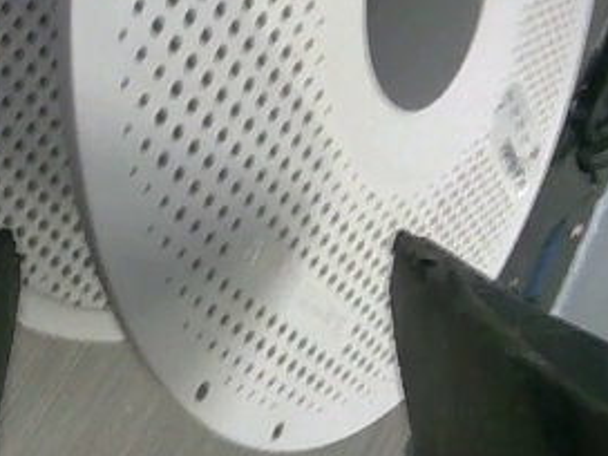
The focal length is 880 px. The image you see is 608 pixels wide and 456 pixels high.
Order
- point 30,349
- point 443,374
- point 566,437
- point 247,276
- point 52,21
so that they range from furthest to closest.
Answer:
point 30,349, point 52,21, point 247,276, point 443,374, point 566,437

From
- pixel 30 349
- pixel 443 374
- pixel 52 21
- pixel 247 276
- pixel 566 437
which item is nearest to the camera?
pixel 566 437

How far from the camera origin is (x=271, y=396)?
6.61 inches

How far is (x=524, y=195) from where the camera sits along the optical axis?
253 millimetres

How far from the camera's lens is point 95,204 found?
11.6 centimetres

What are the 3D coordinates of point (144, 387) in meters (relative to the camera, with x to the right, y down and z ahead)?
(-0.044, 0.044, 0.243)

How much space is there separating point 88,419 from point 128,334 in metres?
0.11

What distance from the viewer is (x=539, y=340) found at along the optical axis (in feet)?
0.32

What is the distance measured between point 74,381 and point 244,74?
11.5cm

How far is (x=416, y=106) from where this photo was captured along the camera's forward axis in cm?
19.2

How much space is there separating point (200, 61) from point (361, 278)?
7.4cm

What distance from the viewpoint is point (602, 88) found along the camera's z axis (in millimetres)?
500

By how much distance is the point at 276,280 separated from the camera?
158 millimetres

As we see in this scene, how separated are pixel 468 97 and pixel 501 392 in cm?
12.4

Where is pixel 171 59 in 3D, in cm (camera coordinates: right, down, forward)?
(-1.9, -2.3, 11.9)

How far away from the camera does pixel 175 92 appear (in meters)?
0.12

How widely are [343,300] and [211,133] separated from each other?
2.43 inches

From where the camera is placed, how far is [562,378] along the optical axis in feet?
0.28

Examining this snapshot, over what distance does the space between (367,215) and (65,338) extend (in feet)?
0.27

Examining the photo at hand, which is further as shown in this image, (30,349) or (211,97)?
(30,349)

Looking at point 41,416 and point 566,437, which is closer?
point 566,437

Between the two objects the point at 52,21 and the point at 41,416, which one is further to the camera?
the point at 41,416

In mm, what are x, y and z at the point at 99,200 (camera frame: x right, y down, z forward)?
(-28, -4, 117)
